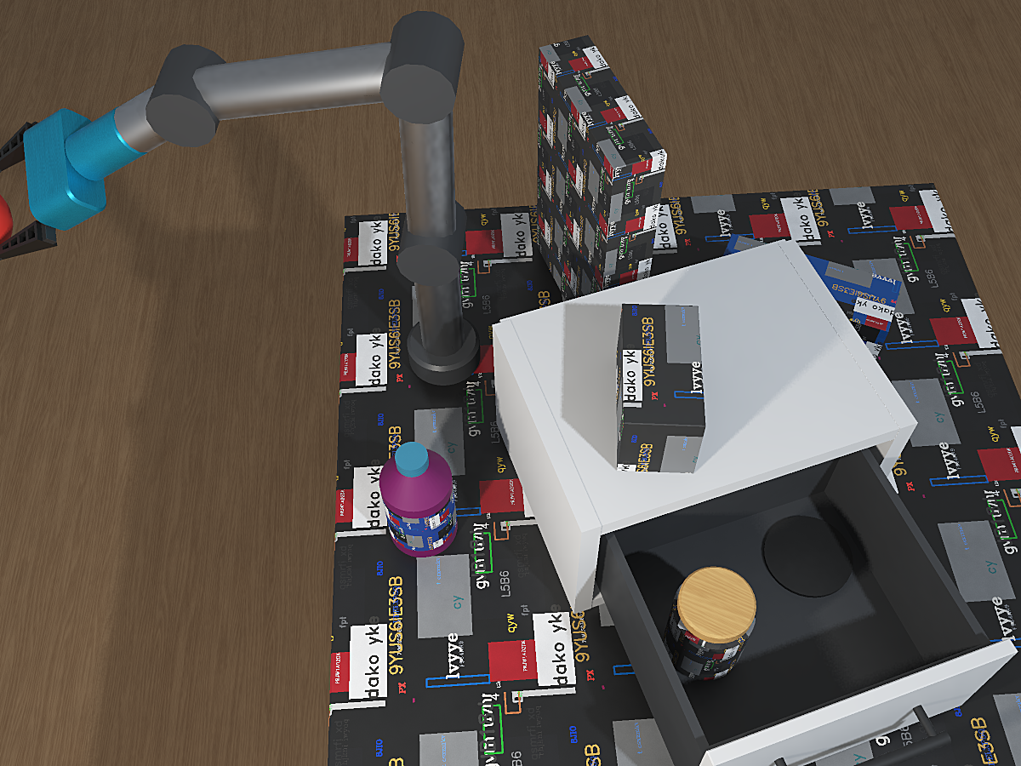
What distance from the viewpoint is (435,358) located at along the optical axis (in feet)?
3.821

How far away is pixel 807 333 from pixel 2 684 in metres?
1.556

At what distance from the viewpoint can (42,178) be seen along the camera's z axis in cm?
100.0

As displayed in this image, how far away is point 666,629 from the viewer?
3.180 ft

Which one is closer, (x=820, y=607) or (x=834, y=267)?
(x=820, y=607)

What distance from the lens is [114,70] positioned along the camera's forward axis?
9.136 feet

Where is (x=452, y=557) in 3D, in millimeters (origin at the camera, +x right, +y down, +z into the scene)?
(-58, 175, 1069)

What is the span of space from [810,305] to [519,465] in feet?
1.072

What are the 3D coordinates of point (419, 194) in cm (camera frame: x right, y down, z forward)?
(-8.2, -17.0, 96.2)

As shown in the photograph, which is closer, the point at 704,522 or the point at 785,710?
the point at 785,710

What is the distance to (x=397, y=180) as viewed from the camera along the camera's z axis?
254.6 centimetres

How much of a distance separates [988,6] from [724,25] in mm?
723

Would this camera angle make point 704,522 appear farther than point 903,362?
No

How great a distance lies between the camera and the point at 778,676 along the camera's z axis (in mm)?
975

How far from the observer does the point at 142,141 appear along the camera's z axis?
38.19 inches

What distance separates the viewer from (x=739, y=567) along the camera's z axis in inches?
40.80

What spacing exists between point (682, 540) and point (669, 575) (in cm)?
4.1

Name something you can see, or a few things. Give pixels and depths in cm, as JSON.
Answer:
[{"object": "jar", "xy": [710, 623], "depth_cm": 89.6}, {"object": "coaster", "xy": [807, 557], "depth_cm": 103.7}]
